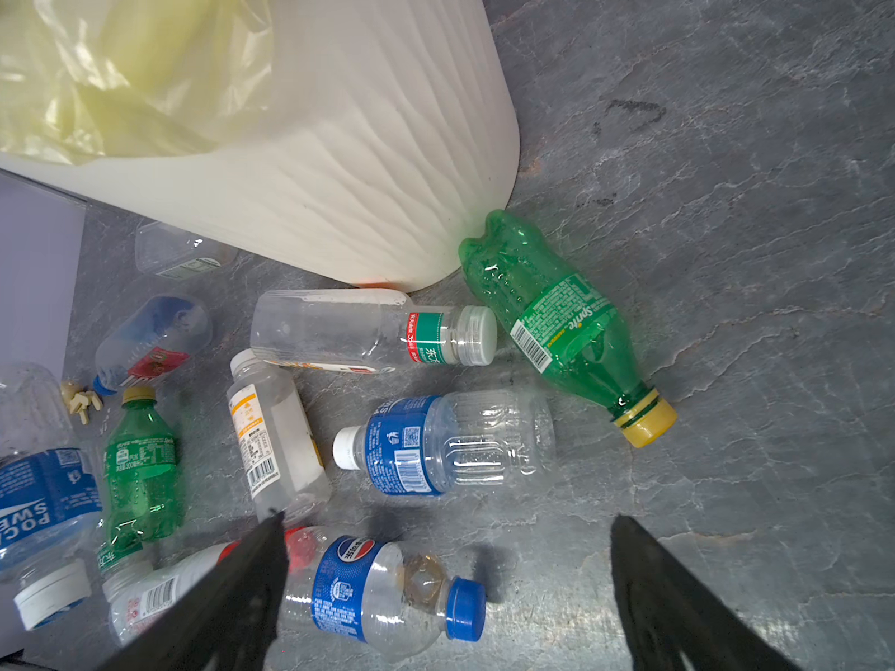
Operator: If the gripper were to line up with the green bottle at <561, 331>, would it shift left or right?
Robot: Right
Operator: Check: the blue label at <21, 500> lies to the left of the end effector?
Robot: Yes
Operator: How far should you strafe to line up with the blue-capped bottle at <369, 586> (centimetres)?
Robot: Left: 5.0 centimetres
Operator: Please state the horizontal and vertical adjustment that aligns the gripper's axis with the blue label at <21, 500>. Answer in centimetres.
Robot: Left: 26.6 centimetres / down: 11.2 centimetres
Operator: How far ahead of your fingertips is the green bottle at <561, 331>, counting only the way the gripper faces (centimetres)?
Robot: 13.1 centimetres
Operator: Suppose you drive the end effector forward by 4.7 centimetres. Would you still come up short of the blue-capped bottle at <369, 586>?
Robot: Yes
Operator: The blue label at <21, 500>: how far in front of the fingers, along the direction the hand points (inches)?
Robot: 4.1 inches
